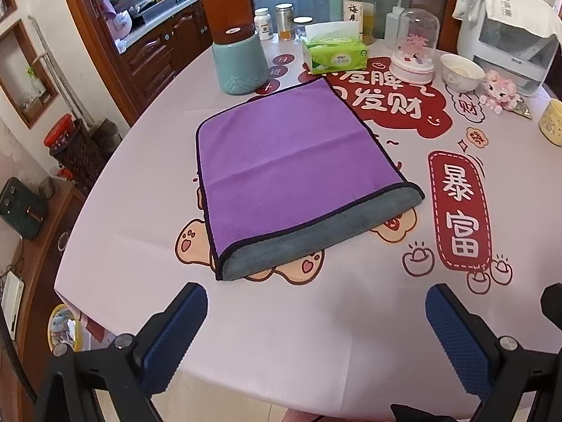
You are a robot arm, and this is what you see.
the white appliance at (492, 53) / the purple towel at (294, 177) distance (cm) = 58.2
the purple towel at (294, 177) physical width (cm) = 29.2
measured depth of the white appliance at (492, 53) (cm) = 45.0
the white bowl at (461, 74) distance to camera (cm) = 48.7
